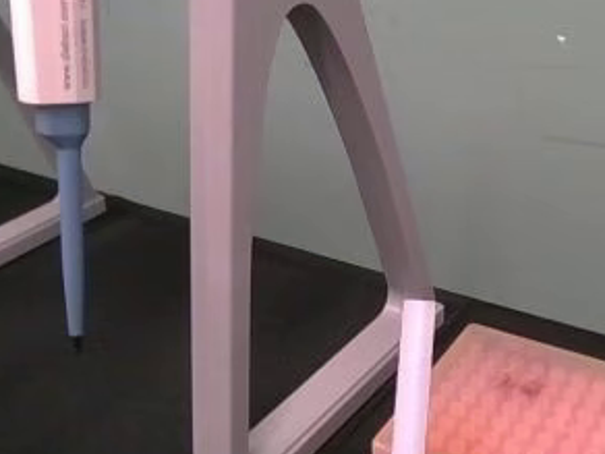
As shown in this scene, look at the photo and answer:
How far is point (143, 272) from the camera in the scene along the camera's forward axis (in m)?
0.515

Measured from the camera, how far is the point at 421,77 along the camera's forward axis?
724mm

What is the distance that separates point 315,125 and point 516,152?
0.678ft

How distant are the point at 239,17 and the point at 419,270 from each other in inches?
7.23

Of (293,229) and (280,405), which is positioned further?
(293,229)

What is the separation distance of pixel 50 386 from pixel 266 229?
0.506 metres

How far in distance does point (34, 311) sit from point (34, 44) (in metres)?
0.230

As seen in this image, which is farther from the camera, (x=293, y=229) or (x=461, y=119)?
(x=293, y=229)

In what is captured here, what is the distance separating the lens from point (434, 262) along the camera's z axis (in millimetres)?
818

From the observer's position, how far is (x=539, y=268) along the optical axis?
74.4cm

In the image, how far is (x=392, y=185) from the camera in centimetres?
36.9

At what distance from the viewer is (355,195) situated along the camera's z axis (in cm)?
81.9

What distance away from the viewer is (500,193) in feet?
2.398

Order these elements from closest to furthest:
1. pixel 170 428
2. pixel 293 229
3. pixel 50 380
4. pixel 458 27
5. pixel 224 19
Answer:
pixel 224 19 < pixel 170 428 < pixel 50 380 < pixel 458 27 < pixel 293 229

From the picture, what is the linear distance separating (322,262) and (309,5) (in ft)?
0.752

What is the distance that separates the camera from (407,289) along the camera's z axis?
416mm

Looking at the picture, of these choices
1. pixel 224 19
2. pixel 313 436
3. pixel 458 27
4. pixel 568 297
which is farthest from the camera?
pixel 568 297

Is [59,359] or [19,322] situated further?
[19,322]

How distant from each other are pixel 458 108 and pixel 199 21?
1.552 ft

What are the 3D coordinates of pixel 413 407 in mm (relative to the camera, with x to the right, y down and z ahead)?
(23, 37, 166)

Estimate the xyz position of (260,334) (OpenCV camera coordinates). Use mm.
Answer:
(-22, 59, 448)

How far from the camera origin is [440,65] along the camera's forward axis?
0.706 meters

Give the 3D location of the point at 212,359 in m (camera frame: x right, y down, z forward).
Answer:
(-0.033, 0.050, 0.310)
